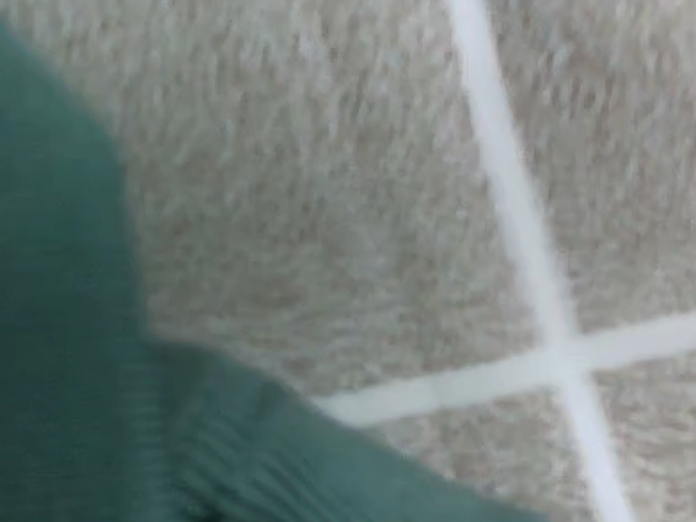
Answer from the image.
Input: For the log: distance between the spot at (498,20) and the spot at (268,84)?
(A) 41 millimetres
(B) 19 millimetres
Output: B
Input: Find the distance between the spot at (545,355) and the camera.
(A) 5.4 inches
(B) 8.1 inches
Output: A
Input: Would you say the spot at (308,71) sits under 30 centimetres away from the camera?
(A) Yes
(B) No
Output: A
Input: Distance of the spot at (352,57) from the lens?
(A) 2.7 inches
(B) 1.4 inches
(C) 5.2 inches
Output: C
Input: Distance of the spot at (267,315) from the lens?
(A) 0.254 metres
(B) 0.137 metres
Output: B
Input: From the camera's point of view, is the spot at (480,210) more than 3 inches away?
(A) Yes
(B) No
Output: A
